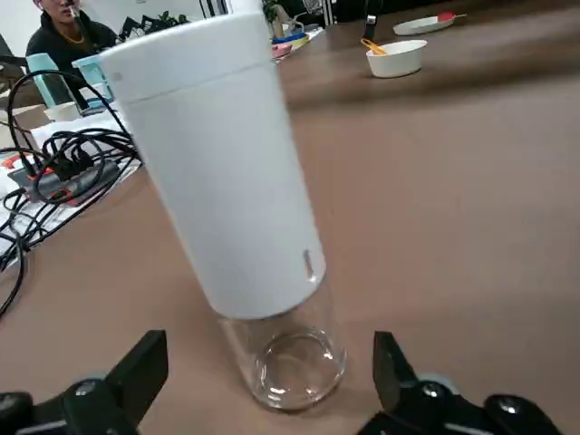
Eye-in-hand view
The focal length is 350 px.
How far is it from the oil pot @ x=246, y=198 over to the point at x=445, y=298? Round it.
16 cm
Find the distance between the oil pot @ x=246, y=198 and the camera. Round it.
13 cm
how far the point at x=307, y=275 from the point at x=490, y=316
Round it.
13 cm
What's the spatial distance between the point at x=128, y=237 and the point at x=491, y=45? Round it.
80 cm
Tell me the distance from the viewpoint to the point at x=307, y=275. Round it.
15 cm
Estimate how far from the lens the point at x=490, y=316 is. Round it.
21 cm
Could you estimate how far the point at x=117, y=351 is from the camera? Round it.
25 cm
